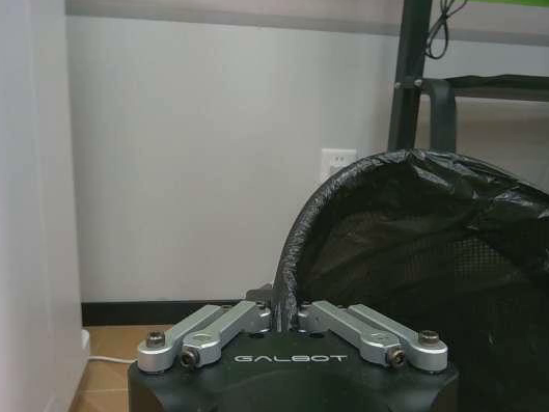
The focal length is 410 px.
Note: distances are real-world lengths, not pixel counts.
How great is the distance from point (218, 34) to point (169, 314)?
649 mm

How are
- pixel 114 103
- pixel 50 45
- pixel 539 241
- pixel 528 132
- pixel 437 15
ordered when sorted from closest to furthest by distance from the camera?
pixel 539 241, pixel 50 45, pixel 114 103, pixel 437 15, pixel 528 132

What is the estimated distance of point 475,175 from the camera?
254mm

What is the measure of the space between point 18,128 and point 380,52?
76.4 cm

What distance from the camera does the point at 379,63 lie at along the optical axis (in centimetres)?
93.3

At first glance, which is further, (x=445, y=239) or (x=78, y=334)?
(x=78, y=334)

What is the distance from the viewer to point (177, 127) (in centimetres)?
88.6

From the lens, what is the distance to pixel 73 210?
0.639 metres

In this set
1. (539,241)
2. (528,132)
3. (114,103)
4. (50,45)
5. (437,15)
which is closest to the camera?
(539,241)

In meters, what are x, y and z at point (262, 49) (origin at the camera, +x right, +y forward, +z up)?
(-0.028, 0.880, 0.337)

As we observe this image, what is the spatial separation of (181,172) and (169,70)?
221 millimetres

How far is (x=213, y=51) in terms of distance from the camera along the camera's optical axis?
863 millimetres

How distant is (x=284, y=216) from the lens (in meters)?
0.977

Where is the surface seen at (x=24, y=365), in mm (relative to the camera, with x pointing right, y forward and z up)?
(-282, 448, -181)

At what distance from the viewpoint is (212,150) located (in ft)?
2.991

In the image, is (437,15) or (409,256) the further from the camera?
(437,15)

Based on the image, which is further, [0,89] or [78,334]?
[78,334]

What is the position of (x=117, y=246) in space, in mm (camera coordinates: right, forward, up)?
(-360, 924, -93)

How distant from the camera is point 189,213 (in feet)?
3.070

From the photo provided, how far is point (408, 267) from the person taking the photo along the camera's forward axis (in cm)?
27.9

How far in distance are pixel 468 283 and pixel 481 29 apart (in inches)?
34.99

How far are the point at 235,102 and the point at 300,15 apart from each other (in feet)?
0.761

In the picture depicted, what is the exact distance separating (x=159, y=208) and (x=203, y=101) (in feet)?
0.850
